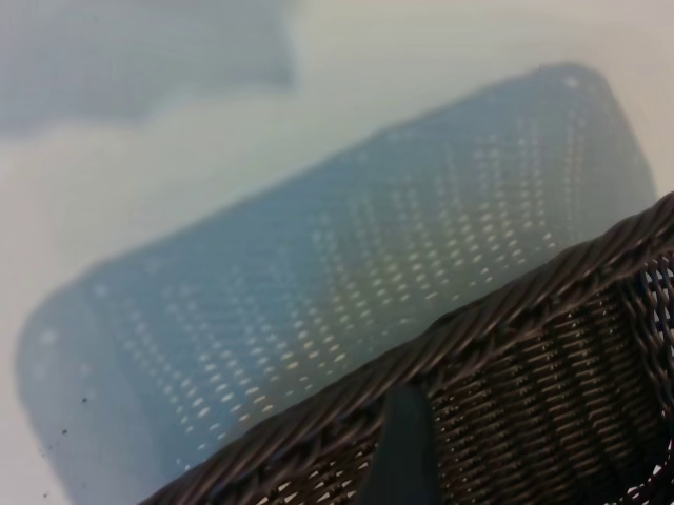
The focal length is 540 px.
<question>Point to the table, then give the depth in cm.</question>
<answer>(421, 63), 33.5 centimetres</answer>
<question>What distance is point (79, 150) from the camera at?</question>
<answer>Approximately 28.9 centimetres.</answer>
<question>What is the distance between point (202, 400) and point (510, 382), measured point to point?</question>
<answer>Approximately 18.4 centimetres.</answer>
